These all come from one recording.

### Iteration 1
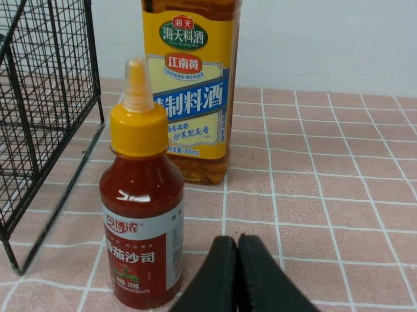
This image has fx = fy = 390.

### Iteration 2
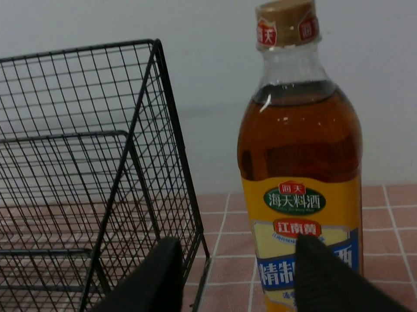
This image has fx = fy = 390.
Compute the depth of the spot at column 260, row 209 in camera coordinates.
27.6 centimeters.
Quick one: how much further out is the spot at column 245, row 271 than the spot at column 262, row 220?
15.2 centimeters.
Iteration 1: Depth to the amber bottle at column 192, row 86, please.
35.7 centimeters.
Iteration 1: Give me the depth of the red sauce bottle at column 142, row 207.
24.8 centimeters.
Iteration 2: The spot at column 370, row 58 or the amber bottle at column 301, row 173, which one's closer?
The amber bottle at column 301, row 173.
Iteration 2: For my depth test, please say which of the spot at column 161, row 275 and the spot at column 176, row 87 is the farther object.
The spot at column 176, row 87.
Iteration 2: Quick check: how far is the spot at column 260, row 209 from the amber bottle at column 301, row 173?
4.4 centimeters.
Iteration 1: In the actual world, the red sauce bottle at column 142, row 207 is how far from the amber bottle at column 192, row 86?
14.7 centimeters.
